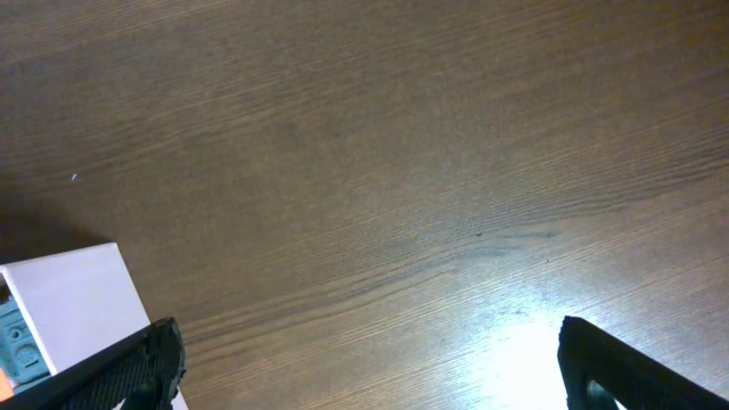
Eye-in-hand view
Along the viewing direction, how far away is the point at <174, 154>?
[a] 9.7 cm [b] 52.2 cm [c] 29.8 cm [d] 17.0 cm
c
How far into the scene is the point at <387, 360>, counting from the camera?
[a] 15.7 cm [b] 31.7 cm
b
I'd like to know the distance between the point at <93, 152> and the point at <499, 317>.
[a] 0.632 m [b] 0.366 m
b
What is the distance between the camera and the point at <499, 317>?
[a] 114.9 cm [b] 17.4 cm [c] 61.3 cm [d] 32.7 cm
d
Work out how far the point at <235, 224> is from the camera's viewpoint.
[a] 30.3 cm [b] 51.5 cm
a
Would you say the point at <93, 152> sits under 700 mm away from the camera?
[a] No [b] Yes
b
